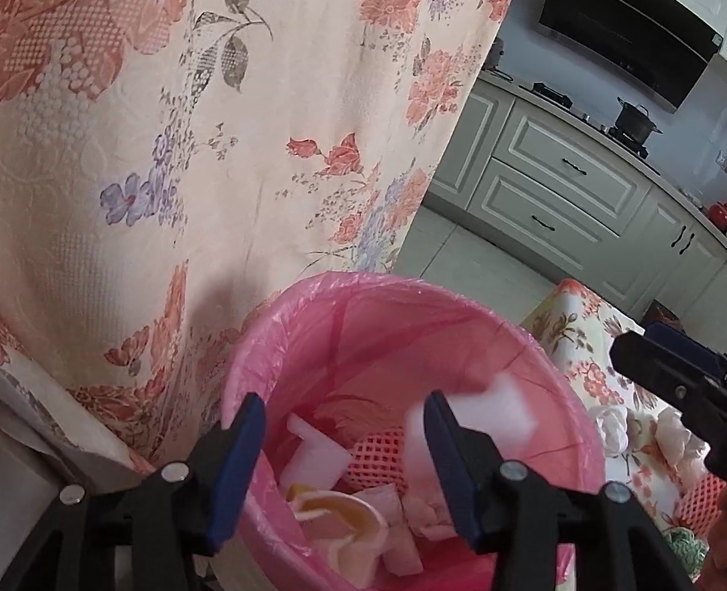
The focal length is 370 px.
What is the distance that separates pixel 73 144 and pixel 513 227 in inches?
73.33

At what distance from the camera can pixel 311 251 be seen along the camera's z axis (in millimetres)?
369

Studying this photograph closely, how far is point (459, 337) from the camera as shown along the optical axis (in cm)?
30.0

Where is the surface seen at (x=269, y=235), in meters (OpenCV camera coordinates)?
(-0.077, -0.050, 0.294)

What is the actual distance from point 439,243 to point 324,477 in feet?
4.943

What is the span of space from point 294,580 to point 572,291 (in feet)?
1.761

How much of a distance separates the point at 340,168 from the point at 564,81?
2.038 metres

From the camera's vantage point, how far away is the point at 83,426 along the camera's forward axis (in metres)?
0.125

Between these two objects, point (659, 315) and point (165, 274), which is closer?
point (165, 274)

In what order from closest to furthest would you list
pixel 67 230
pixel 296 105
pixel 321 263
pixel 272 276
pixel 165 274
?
pixel 67 230
pixel 165 274
pixel 296 105
pixel 272 276
pixel 321 263

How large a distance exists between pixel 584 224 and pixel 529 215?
280 mm

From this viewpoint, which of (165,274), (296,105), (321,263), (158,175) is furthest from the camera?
(321,263)

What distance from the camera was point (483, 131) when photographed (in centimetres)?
154.4

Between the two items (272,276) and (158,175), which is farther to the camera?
(272,276)

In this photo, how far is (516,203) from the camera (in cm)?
164.8

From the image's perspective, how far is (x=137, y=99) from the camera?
9.4 centimetres

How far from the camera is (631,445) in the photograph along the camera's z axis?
31.8 cm

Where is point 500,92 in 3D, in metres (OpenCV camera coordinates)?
(0.625, -0.915, 1.408)

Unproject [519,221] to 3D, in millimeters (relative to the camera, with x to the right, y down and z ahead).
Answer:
(771, -370, 1686)

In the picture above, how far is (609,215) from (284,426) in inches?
68.39

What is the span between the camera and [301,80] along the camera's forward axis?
8.57 inches

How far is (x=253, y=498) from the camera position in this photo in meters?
0.142

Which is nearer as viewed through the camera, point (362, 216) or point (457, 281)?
point (362, 216)
